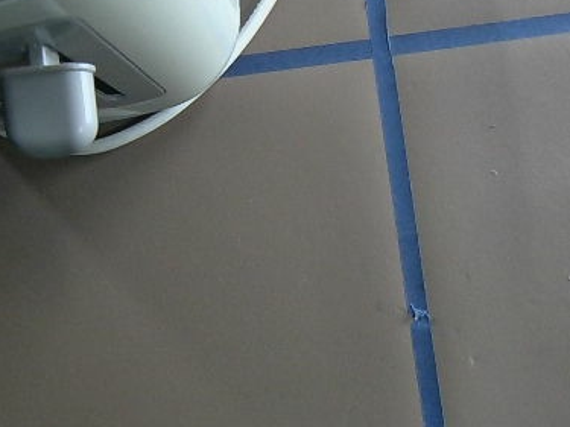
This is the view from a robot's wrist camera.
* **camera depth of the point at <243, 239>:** 34.8 cm
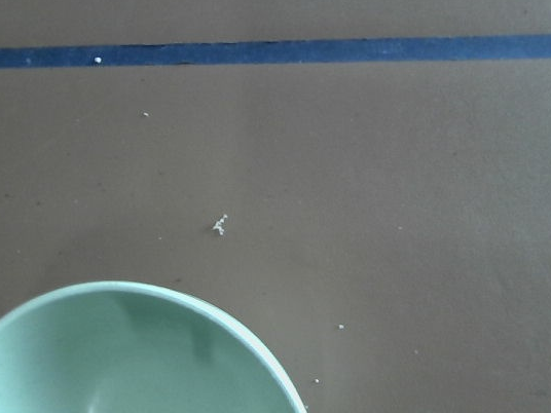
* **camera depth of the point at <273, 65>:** 20.3 cm
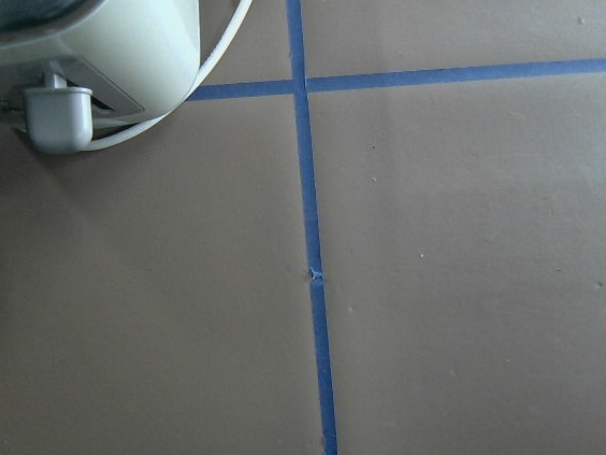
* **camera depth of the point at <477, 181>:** 35.7 cm
